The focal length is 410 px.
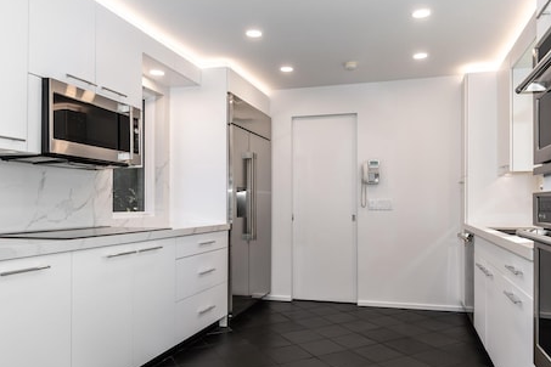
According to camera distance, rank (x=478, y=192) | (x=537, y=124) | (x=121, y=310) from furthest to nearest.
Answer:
(x=478, y=192) → (x=121, y=310) → (x=537, y=124)

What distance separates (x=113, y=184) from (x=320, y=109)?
2.39 m

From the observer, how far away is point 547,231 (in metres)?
1.36

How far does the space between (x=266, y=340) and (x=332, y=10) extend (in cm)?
253

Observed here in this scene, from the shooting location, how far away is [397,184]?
441 cm

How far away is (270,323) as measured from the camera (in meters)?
3.75

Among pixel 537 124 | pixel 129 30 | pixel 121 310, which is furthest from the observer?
pixel 129 30

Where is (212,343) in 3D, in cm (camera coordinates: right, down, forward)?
(-49, 126, 323)

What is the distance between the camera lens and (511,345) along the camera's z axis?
2.00 metres

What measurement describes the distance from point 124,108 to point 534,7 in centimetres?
285

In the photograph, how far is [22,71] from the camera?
2.19m

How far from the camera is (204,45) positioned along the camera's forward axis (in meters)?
3.59

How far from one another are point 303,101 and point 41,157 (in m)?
3.02

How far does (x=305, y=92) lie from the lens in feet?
15.8

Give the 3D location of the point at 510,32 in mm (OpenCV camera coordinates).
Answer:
(1856, -1193, 3224)

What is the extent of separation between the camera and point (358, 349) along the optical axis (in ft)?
9.99

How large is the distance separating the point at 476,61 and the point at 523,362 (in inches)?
118

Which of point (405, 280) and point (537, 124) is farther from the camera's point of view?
point (405, 280)

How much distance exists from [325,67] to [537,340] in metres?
3.17

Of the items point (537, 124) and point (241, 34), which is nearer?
point (537, 124)

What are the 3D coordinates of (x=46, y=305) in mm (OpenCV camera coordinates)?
(-1028, 554, 1908)

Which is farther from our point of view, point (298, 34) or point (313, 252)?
point (313, 252)

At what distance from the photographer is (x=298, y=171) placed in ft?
15.8
